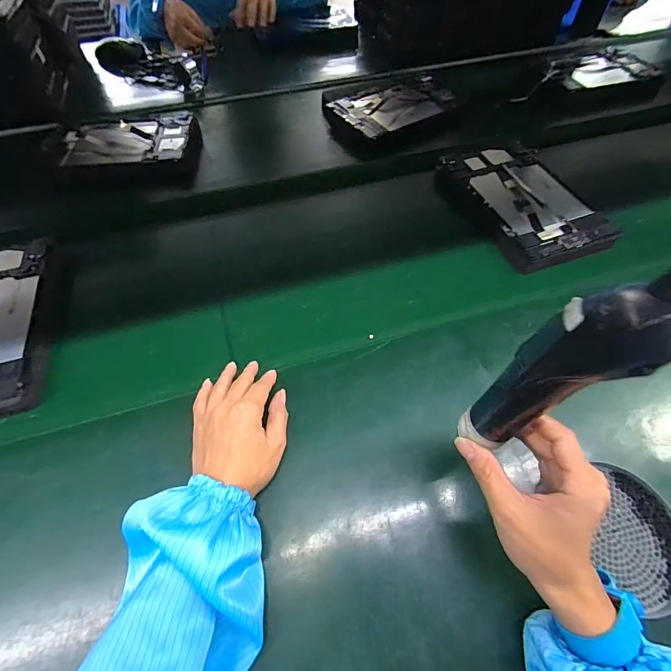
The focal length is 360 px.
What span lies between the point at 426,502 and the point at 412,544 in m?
0.04

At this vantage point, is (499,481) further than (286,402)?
No

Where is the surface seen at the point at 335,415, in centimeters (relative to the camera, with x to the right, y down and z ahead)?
(0.0, 8.3, 37.6)

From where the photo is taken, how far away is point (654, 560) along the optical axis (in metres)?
0.31

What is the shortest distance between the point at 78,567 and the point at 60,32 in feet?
3.13

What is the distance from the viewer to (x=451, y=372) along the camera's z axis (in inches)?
15.38

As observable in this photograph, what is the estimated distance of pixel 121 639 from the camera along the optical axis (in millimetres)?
243

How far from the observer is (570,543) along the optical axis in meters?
0.23

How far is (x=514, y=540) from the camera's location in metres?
0.25

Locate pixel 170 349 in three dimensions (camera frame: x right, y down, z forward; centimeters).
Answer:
(-19.1, 1.6, 42.1)

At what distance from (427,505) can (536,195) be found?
18.25 inches

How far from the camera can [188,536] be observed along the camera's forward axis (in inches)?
10.25

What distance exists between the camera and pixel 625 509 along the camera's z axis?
1.063 feet

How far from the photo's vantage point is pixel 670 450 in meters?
0.36

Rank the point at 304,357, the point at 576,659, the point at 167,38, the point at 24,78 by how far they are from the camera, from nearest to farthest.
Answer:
the point at 576,659 < the point at 304,357 < the point at 24,78 < the point at 167,38

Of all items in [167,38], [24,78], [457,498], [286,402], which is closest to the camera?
[457,498]

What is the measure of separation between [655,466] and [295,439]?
1.164ft

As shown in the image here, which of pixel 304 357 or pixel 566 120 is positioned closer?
pixel 304 357

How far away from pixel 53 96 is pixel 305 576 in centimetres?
88.1

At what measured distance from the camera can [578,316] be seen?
168mm

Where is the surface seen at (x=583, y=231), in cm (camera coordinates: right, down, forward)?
(32.6, -13.8, 47.8)

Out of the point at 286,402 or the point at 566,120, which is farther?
the point at 566,120

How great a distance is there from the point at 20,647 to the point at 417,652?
307 millimetres
